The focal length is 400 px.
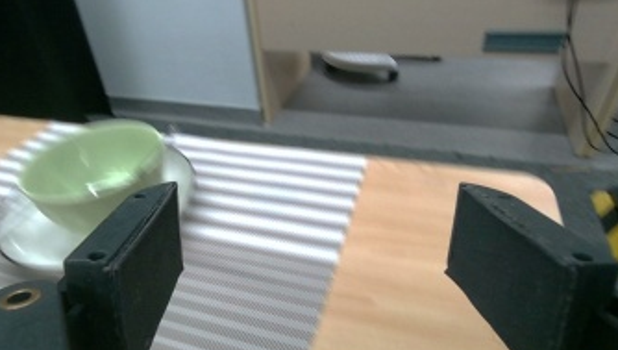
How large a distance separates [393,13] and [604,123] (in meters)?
0.73

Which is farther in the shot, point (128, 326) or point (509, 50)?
point (509, 50)

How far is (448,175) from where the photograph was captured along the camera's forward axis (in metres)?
0.41

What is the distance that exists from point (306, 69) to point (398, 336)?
6.158 feet

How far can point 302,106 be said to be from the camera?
70.50 inches

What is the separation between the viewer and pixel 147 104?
1.84m

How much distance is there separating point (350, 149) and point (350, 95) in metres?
0.44

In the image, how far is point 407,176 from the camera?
0.41 meters

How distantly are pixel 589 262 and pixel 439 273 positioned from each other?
257 millimetres

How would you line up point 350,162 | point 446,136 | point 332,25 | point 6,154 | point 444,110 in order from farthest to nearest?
point 444,110 > point 446,136 > point 332,25 > point 6,154 > point 350,162

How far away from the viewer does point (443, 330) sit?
0.891 feet

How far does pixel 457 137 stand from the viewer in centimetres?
151.5

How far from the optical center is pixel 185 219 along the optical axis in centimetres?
37.5

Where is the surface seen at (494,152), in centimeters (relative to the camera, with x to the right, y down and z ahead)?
(63.9, -7.6, 143.4)

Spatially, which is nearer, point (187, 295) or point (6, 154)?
point (187, 295)

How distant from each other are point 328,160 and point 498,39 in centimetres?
106.3

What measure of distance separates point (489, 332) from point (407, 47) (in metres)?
1.22

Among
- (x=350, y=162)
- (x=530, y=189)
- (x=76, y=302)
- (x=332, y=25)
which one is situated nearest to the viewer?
(x=76, y=302)

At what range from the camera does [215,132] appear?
1662mm

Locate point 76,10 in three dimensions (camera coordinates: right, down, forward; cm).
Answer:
(-78.8, -56.0, 131.1)

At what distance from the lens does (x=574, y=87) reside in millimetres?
1302

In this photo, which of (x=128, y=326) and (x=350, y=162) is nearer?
(x=128, y=326)

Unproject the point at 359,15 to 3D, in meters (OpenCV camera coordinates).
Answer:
(0.165, -0.525, 1.345)
